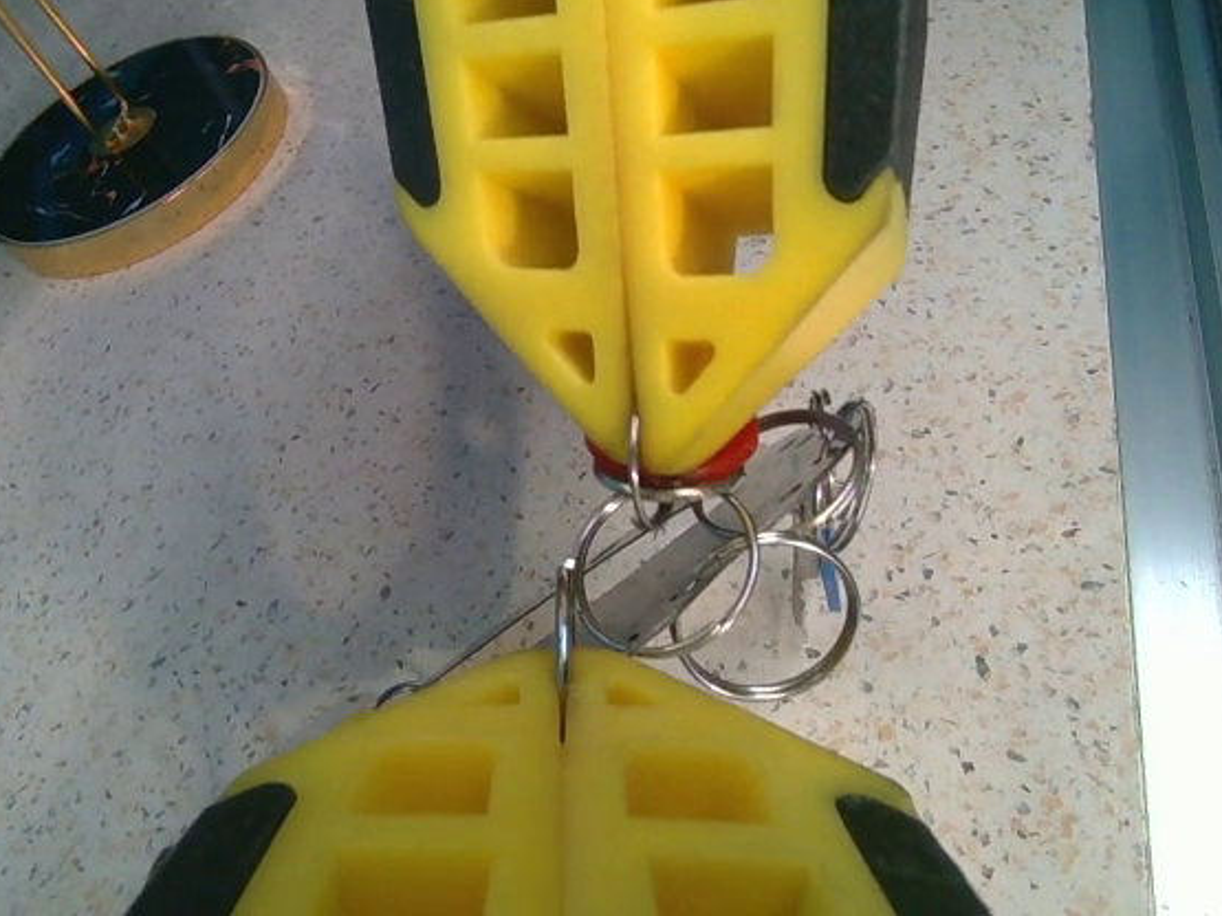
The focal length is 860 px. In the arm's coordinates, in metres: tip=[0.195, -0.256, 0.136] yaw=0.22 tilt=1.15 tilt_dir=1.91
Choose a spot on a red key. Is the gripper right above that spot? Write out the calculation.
Red key: pixel (736, 454)
Where the gripper would land: (712, 880)
Error right in the image ~ 0.023 m
Error up in the image ~ 0.024 m
Image right, in the arm's axes = (cos(yaw), sin(yaw)) = (cos(0.22), sin(0.22)) = (0.976, 0.218)
Image up, in the arm's axes = (-sin(yaw), cos(yaw)) = (-0.218, 0.976)
Move = error right * image right + error up * image up = 0.023 * (0.976, 0.218) + 0.024 * (-0.218, 0.976) = (0.017, 0.028) m
Goal = tip + move = (0.195, -0.256) + (0.017, 0.028) = (0.212, -0.228) m
Distance to move = sqrt(0.017**2 + 0.028**2) = 0.033 m
Lined up (within 0.02 m)? 0.033 >= 0.02, so no
